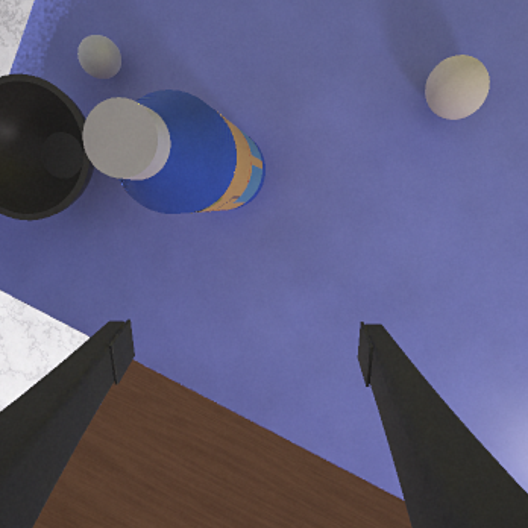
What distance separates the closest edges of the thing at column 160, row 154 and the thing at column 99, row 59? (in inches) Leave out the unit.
3
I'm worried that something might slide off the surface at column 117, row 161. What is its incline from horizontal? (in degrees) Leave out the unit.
0
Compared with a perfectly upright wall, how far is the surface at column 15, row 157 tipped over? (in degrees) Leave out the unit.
38
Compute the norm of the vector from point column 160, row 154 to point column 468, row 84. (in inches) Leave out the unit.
8
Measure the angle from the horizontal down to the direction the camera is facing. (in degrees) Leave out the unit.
78
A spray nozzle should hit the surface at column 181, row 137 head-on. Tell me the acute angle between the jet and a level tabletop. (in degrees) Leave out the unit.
27
